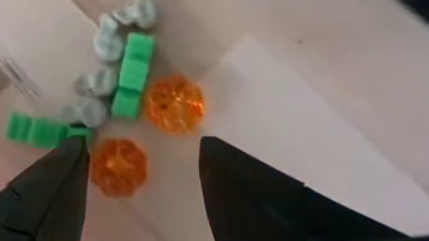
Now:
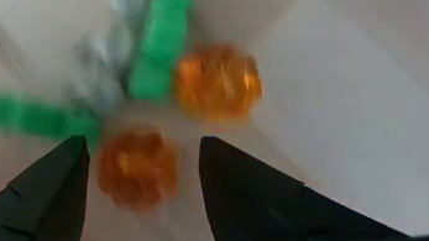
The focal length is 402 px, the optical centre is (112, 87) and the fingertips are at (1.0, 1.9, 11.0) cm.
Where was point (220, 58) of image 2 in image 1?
[174, 88]
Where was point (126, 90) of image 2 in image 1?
[110, 112]
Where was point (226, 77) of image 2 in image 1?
[180, 101]
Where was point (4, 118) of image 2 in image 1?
[24, 132]
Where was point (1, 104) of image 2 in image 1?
[22, 122]
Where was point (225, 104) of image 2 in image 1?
[179, 120]
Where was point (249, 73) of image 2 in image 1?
[197, 98]
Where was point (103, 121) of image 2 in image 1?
[94, 134]
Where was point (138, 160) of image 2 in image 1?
[119, 161]
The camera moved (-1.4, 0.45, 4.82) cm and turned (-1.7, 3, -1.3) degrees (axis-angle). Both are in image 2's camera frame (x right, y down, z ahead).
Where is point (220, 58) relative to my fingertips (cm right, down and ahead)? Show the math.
Match in image 1: (174, 88)
Lens distortion: small
Corrected for the turn = (174, 88) rotated by (1.7, -3, 1.3) degrees = (153, 77)
Shift in x = 153 - 220 = -67 px
Pixels from centre = 153 - 112 = 41 px
Depth = (focal length * move right - pixels from centre * move ahead) / shift = (402 * (-1.4) - 41 * 4.82) / (-67) = (-562.8 - 197.62) / (-67) = -760.42 / (-67) = 11.3 cm
Right of the camera = (x - centre x) * depth / focal length = (220 - 112) * 11.3 / 402 = 3.0 cm
Down from the camera = (y - centre y) * depth / focal length = (58 - 87) * 11.3 / 402 = -0.8 cm
Offset = (right, down, depth) - fingertips = (3.0, -0.8, 11.3) - (1.0, 1.9, 11.0) = (2.0, -2.7, 0.3) cm
Would closing now pinch that exact spot? no
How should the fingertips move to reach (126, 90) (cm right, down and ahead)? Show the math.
Match in image 1: (110, 112)
Lens distortion: small
Corrected for the turn = (110, 112) rotated by (1.7, -3, 1.3) degrees = (89, 100)
Shift in x = 89 - 126 = -37 px
Pixels from centre = 89 - 112 = -23 px
Depth = (focal length * move right - pixels from centre * move ahead) / shift = (402 * (-1.4) - (-23) * 4.82) / (-37) = (-562.8 - (-110.86)) / (-37) = -451.94 / (-37) = 12.2 cm
Right of the camera = (x - centre x) * depth / focal length = (126 - 112) * 12.2 / 402 = 0.4 cm
Down from the camera = (y - centre y) * depth / focal length = (90 - 87) * 12.2 / 402 = 0.1 cm
Offset = (right, down, depth) - fingertips = (0.4, 0.1, 12.2) - (1.0, 1.9, 11.0) = (-0.6, -1.8, 1.2) cm
Would closing now pinch that exact spot? no
